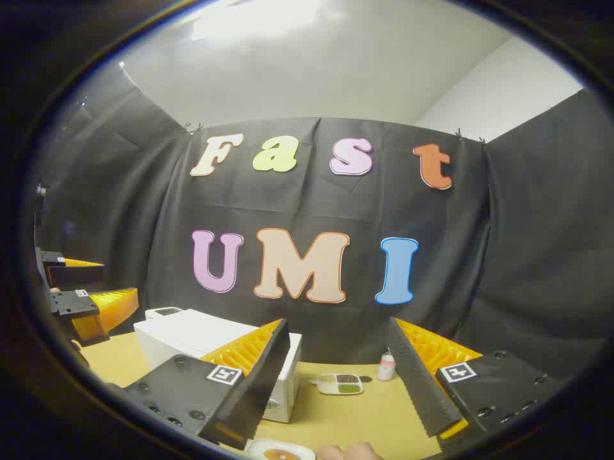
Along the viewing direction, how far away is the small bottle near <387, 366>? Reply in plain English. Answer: The small bottle near <387, 366> is at a depth of 0.545 meters.
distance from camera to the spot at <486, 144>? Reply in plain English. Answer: The distance from the camera to the spot at <486, 144> is 0.721 meters.
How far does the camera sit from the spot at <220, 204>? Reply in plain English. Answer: The spot at <220, 204> is at a depth of 0.914 meters.
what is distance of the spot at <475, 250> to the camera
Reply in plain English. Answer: The photo places the spot at <475, 250> at a depth of 0.687 meters.
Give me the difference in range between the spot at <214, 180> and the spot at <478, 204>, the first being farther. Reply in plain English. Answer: Measured from the camera, the spot at <214, 180> sits behind the spot at <478, 204> by 0.245 meters.
